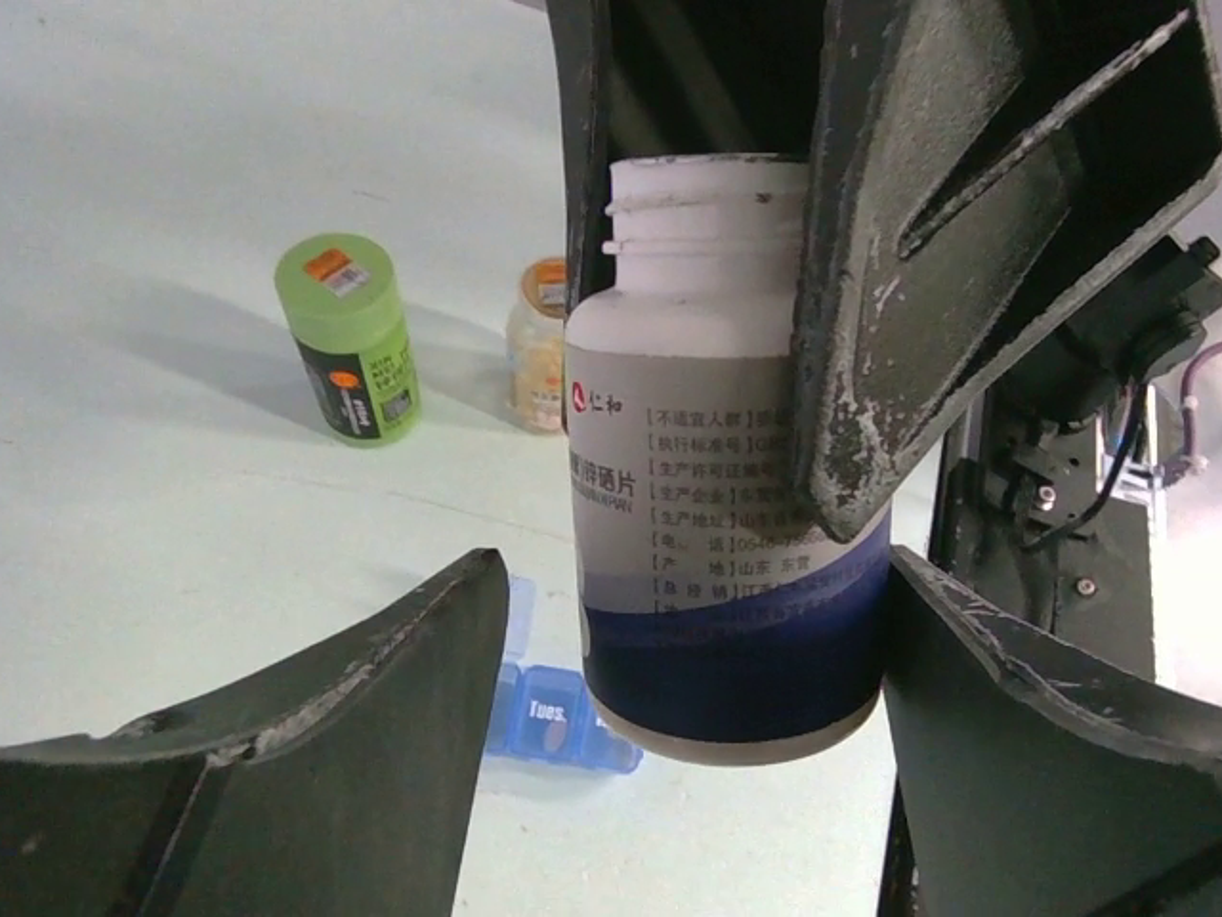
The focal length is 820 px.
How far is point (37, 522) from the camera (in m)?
0.383
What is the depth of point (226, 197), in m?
0.501
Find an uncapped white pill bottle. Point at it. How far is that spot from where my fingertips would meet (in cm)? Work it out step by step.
Where the fingertips would meet: pixel (686, 565), depth ≈ 14.9 cm
Uncapped white pill bottle: pixel (701, 440), depth ≈ 10.6 cm
Forward = object depth - fingertip depth = 10.6 - 14.9 = -4.3 cm
Right of the fingertips ≈ 0.2 cm
Down from the fingertips ≈ -2.1 cm
Total distance = √(forward² + right² + down²) = √((-4.3)² + 0.2² + (-2.1)²) = 4.8 cm
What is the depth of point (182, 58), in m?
0.560
